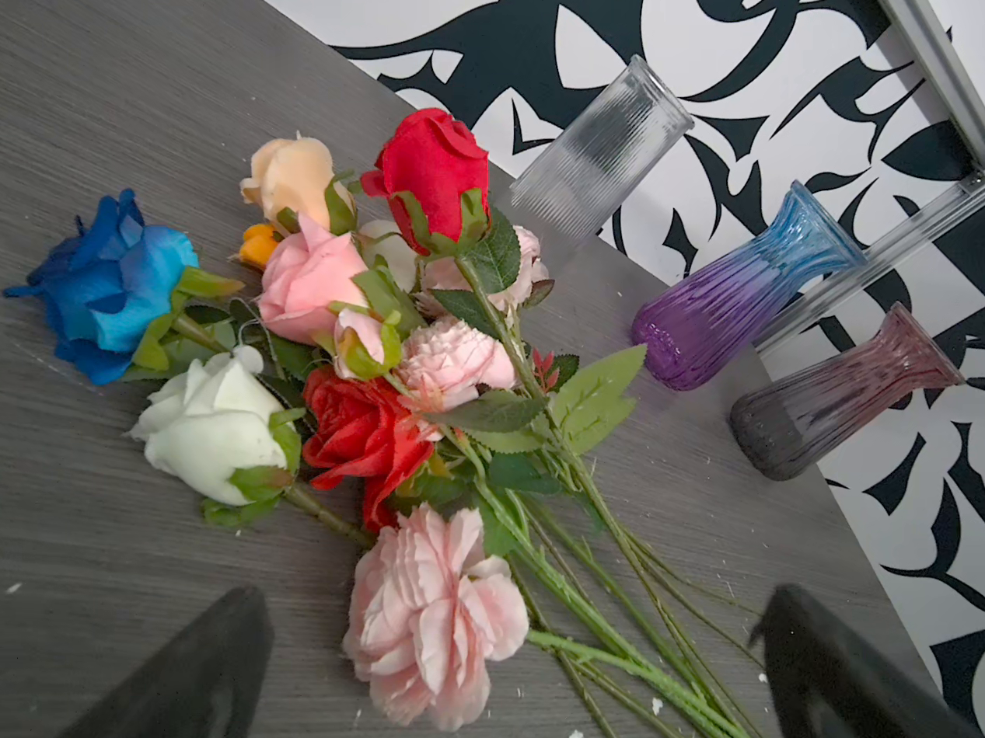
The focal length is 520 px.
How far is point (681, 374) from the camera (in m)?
0.571
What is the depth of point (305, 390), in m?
0.254
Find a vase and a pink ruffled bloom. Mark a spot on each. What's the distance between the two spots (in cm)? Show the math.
Vase: pixel (694, 327), depth ~ 55.6 cm
Pink ruffled bloom: pixel (435, 599), depth ~ 20.4 cm
Gap across the image ~ 24.5 cm
Depth gap = 55.6 - 20.4 = 35.2 cm
Distance = sqrt(gap across the image**2 + depth gap**2) = sqrt(24.5**2 + 35.2**2) = 42.9 cm
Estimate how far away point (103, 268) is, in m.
0.192
